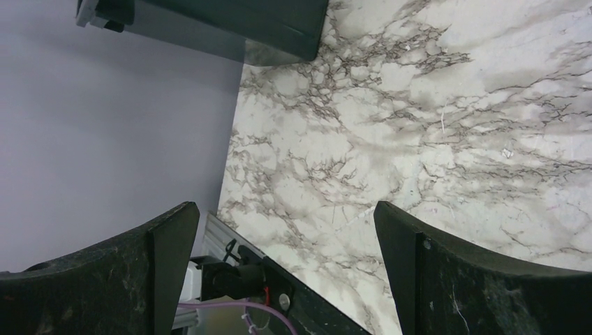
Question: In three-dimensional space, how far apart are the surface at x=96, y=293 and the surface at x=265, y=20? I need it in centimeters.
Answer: 46.2

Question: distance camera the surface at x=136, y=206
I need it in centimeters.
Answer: 71.5

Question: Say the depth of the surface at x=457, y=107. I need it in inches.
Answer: 14.1

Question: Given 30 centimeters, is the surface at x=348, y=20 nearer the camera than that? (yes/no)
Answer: no

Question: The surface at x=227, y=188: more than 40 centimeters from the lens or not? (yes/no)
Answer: yes

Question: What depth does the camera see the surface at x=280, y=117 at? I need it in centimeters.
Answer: 62.4

